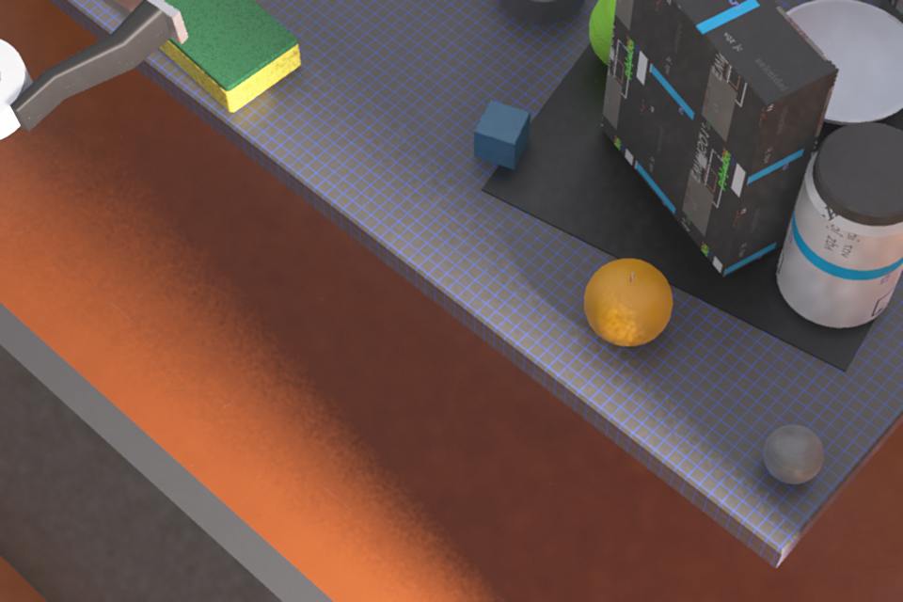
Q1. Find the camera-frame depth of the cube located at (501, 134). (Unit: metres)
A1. about 1.25 metres

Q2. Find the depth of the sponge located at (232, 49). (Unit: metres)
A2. about 1.30 metres

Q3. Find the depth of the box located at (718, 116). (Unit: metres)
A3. about 1.11 metres

